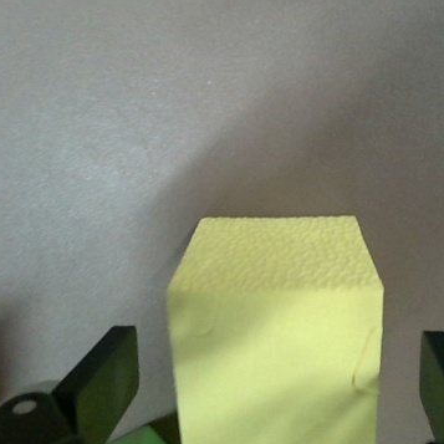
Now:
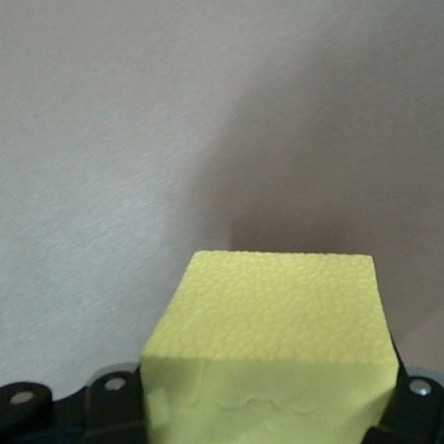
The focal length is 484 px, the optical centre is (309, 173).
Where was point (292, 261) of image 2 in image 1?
moved
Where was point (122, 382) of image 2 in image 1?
on the gripper
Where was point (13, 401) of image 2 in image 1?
on the gripper
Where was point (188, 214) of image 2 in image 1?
out of view
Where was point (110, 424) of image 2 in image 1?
on the gripper
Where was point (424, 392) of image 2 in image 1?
on the gripper
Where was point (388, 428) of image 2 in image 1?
on the gripper
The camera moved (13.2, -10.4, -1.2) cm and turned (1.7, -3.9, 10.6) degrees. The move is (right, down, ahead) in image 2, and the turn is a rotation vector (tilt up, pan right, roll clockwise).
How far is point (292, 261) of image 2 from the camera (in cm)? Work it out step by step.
In image 1: it moved, so can't triangulate
Depth by eye ≈ 15.8 cm
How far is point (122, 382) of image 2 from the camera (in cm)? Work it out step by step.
In image 1: it moves with the camera, so can't triangulate
Depth by eye ≈ 11.4 cm
